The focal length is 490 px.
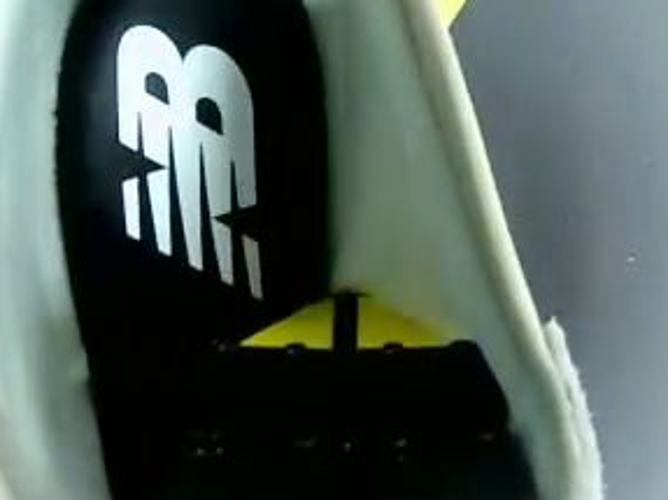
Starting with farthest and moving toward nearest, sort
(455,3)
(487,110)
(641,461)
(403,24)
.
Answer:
(641,461)
(487,110)
(455,3)
(403,24)

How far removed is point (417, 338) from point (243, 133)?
0.059m

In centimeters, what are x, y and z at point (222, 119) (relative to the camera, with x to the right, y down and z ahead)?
(-2.6, -2.9, 10.6)

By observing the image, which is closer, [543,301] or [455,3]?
[455,3]

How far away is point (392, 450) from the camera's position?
0.072 meters

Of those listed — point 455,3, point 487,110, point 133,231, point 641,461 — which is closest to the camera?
point 455,3

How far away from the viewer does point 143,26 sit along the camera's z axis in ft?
0.309

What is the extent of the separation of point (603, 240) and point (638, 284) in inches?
0.98

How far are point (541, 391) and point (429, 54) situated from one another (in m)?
0.061

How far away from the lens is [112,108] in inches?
3.89

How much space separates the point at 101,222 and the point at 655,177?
0.557 feet

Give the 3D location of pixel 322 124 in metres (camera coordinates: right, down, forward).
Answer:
(-0.003, -0.029, 0.109)

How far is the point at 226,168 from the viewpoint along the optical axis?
0.110 m

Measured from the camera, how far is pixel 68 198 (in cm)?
10.1

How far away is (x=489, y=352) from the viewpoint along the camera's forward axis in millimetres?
89

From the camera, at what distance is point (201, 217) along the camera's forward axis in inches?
4.41

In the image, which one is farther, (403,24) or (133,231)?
(133,231)

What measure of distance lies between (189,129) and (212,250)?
29 mm

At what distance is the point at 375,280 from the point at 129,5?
84 millimetres

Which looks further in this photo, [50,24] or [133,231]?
[133,231]

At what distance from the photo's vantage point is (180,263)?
11.3 centimetres

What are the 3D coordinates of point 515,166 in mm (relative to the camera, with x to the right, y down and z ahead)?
(54, -23, 138)

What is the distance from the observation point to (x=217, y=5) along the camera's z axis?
0.313 feet
